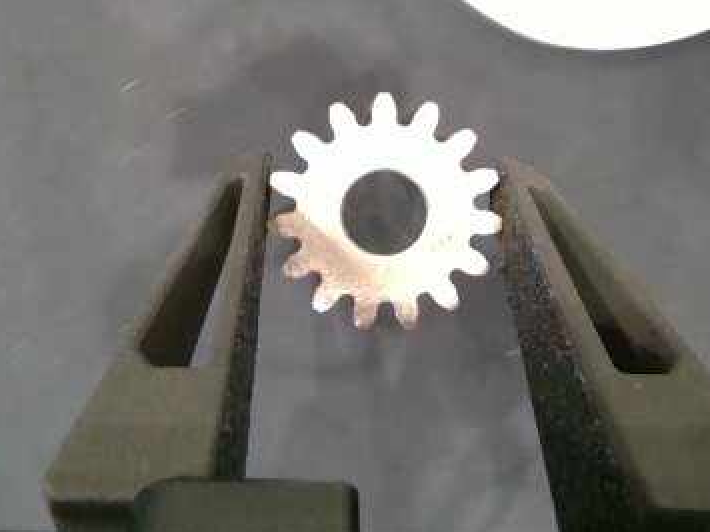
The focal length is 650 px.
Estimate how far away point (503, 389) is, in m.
0.193
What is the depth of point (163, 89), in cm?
16.8
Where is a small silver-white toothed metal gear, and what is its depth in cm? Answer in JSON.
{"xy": [377, 147], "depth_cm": 11.2}
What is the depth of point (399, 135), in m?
0.113
